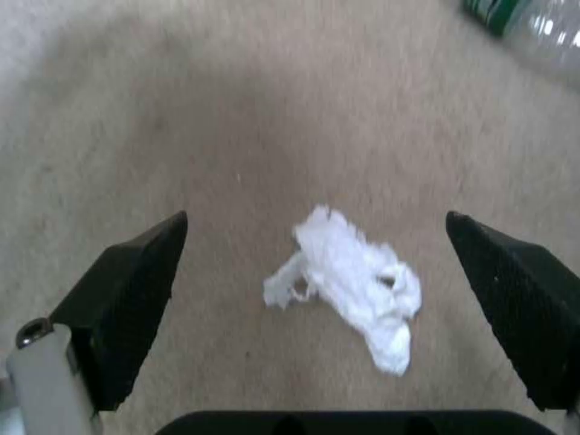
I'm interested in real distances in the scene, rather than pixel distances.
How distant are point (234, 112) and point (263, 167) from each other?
49 mm

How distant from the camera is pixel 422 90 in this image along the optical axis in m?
0.242

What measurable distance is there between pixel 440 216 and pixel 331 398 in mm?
119

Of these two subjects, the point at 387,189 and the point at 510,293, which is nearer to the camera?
the point at 510,293

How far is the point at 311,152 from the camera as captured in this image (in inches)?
9.07

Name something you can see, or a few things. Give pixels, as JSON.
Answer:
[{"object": "white tissue", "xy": [351, 284]}]

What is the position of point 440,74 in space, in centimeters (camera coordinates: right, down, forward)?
(12.6, -9.0, 24.6)

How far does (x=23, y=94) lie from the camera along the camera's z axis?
0.878 ft

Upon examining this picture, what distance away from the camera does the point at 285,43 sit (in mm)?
265

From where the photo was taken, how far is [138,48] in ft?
0.912

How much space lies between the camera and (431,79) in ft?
0.803

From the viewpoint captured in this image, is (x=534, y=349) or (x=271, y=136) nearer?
(x=534, y=349)

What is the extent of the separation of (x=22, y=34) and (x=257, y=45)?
23.5 centimetres

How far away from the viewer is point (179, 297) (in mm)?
200

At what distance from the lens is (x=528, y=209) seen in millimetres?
203

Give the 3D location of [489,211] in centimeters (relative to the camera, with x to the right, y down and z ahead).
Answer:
(13.9, -0.3, 20.5)

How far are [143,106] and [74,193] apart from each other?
7.7cm
